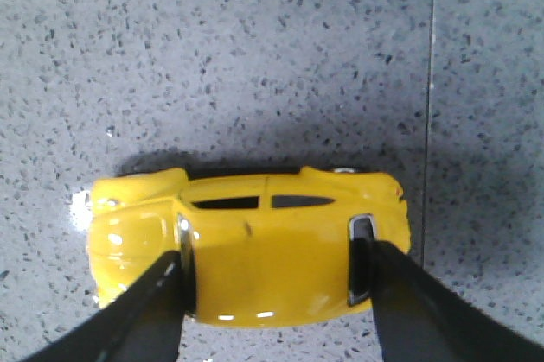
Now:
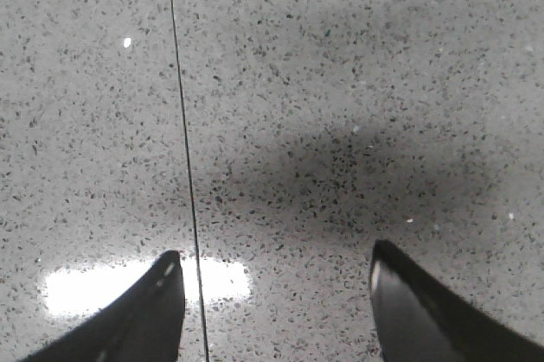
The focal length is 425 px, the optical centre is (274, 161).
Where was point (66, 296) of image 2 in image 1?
out of view
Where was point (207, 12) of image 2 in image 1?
[484, 34]
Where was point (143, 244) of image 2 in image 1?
[348, 354]
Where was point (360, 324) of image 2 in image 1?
out of view
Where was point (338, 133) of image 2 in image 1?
out of view
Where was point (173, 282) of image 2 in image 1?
on the gripper
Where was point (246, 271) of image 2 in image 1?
out of view
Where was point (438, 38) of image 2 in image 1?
out of view
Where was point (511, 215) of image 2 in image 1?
out of view
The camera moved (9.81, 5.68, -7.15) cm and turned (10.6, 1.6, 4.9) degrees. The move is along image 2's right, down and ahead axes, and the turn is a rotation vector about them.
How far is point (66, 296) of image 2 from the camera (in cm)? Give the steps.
Same point in image 1: out of view, so can't triangulate
Estimated depth ~ 21.7 cm
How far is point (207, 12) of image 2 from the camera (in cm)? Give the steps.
Same point in image 1: (484, 34)
Lens distortion: small
With the camera's turn undone = (484, 34) rotated by (-10.6, -1.6, -4.9) degrees = (454, 101)
Parallax in x = 454 - 207 = 247 px
Pixels from centre = 454 - 274 = 180 px
Depth = (focal length * move right - pixels from centre * move ahead) / parallax = (425 * 9.81 - 180 * (-7.15)) / 247 = (4169.25 - (-1287)) / 247 = 5456.25 / 247 = 22.1 cm
